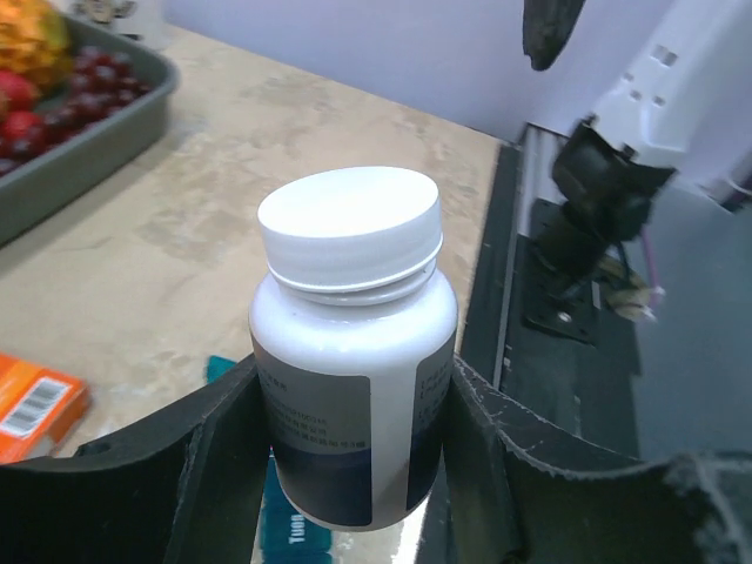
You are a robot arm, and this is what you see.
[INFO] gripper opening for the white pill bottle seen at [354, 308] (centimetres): 5
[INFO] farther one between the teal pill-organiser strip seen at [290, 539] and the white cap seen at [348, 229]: teal pill-organiser strip
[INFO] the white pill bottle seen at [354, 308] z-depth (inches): 4
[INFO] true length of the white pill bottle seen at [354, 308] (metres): 0.10
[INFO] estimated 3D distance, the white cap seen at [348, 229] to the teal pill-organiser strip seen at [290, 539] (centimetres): 23
